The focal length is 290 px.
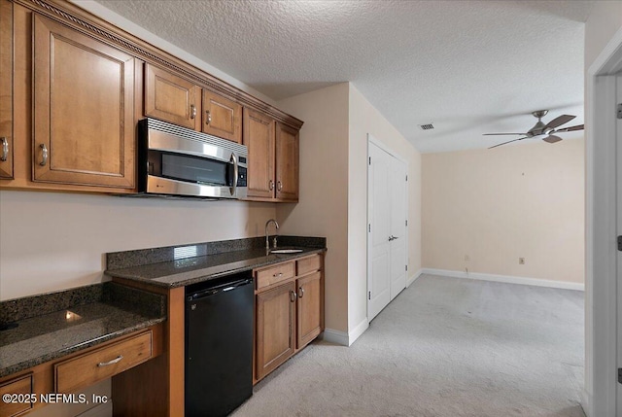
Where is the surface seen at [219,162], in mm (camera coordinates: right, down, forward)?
(-695, -346, 2207)

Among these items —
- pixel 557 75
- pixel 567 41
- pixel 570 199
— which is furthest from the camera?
pixel 570 199

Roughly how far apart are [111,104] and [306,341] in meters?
2.35

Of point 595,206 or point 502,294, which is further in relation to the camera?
point 502,294

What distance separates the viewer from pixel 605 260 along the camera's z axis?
5.85 feet

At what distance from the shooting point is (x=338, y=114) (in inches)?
115

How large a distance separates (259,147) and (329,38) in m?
1.05

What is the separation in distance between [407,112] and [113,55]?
10.3 feet

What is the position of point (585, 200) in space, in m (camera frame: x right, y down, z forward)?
(1.83, -0.05, 1.95)

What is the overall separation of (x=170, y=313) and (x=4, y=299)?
30.9 inches

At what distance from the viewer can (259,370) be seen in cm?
215

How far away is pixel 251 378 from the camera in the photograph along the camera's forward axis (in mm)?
2041

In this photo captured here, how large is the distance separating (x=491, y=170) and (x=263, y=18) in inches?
206

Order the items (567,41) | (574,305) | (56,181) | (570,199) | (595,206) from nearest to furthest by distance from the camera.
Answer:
1. (56,181)
2. (595,206)
3. (567,41)
4. (574,305)
5. (570,199)

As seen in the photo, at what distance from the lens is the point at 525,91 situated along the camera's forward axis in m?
3.04

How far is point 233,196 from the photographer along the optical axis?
2.30 meters

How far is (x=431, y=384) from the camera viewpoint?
2.23m

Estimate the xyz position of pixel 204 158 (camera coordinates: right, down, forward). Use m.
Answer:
(-0.76, -0.35, 2.08)

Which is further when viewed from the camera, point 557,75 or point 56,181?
point 557,75

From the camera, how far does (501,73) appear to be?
2.64 m

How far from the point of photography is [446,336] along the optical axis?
120 inches

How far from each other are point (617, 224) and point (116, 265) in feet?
10.2

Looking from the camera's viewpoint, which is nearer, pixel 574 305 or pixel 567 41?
pixel 567 41
